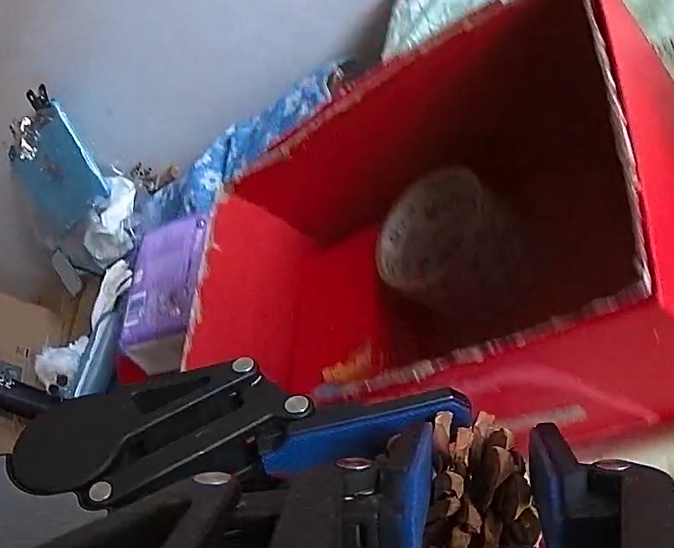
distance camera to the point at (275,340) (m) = 0.431
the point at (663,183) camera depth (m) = 0.211
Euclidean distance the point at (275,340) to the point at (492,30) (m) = 0.239
